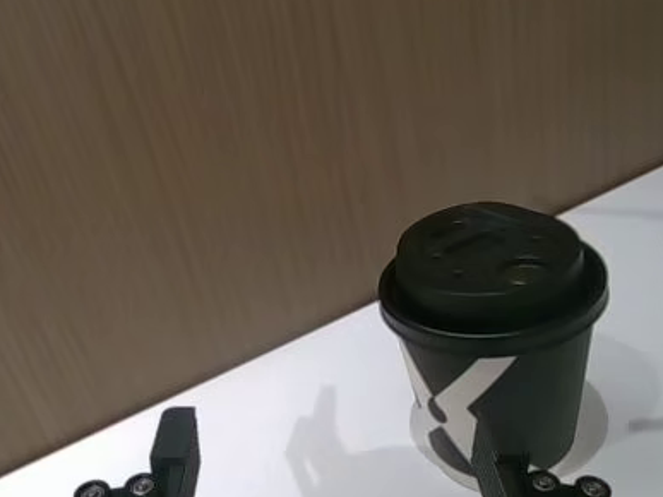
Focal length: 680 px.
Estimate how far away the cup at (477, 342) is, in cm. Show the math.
Real span: about 7.3 cm
Opposite edges: (406, 361), (601, 312)
Span in pixels = sqrt((601 - 406)^2 + (361 - 312)^2) = 201 px
Depth = focal length * real span / span in pixels = 680 * 7.3 / 201 = 24.7 cm
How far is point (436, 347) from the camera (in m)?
0.243
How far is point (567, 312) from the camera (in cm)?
23.7
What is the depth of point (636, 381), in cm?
33.2
